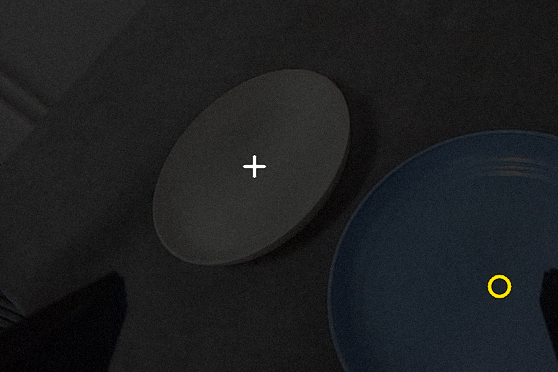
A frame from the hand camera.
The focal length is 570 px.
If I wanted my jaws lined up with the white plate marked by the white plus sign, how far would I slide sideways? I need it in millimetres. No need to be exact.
Close to 71 mm to the left.
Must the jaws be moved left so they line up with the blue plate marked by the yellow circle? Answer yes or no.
no
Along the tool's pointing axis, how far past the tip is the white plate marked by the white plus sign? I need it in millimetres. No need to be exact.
The white plate marked by the white plus sign: 366 mm.
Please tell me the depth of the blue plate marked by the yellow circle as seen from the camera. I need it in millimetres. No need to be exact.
It's about 341 mm away.
